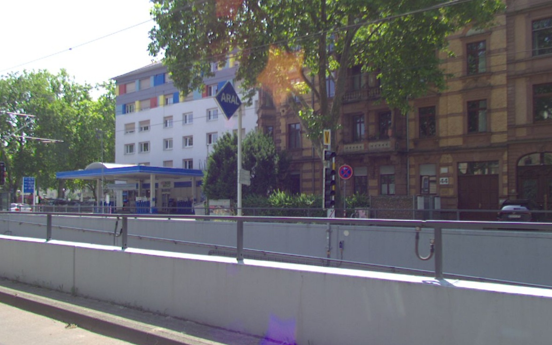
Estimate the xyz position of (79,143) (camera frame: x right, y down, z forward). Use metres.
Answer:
(-29.97, -4.24, 69.10)

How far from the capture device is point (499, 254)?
35.1ft

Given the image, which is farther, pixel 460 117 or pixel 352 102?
pixel 352 102

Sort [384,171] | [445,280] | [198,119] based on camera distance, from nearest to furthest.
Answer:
[445,280] → [384,171] → [198,119]

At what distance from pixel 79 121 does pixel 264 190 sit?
51.3 m

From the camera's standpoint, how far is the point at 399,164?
32.3 metres

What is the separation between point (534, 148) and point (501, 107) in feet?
9.56

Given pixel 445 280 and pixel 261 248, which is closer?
pixel 445 280

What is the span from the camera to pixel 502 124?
29.3 m

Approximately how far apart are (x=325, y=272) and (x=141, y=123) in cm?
5450

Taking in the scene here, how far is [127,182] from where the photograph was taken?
2472 inches

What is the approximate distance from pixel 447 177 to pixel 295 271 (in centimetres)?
2022

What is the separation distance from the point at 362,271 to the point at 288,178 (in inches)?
868

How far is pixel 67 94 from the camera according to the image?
72.6m

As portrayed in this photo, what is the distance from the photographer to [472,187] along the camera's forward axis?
3032cm

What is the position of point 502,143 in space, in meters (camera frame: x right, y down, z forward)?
(13.09, -1.65, 29.19)

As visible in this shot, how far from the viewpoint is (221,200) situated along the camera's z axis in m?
33.3

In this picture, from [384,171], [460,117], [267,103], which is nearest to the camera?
[460,117]

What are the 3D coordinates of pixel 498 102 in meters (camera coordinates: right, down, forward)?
(12.98, -3.99, 29.53)

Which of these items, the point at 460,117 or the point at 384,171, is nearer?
the point at 460,117

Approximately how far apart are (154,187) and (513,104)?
114 feet

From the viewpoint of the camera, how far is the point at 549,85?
102ft

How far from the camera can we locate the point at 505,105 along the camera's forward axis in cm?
2935
